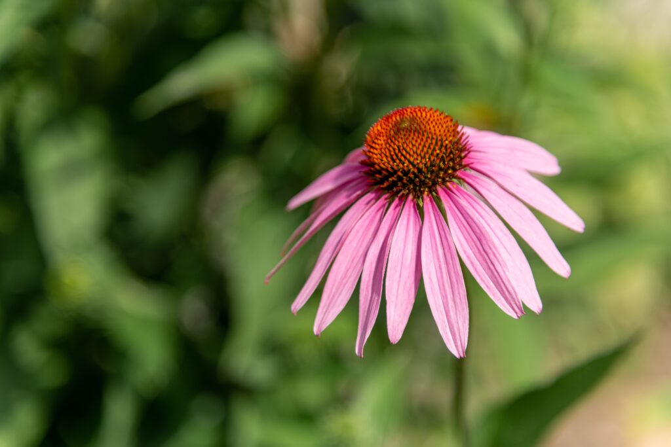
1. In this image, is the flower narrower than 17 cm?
yes
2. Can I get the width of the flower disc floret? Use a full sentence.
The true width of the flower disc floret is 3.1 cm.
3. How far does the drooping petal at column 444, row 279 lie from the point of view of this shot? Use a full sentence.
The z-distance from the camera to the drooping petal at column 444, row 279 is 28.8 cm.
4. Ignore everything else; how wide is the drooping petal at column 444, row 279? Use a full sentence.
The span of the drooping petal at column 444, row 279 from edge to edge is 1.0 cm.
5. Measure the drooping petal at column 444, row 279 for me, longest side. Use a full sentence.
The overall length of the drooping petal at column 444, row 279 works out to 4.3 cm.
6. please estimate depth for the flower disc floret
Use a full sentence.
Seen from the camera, the flower disc floret lies at a depth of 31.3 cm.
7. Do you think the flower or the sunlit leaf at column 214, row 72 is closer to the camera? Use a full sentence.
The nearer to the camera, of the flower and the sunlit leaf at column 214, row 72, is the flower.
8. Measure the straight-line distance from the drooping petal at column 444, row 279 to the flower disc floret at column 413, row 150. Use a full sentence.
As the crow flies, the drooping petal at column 444, row 279 to the flower disc floret at column 413, row 150 is 4.4 cm.
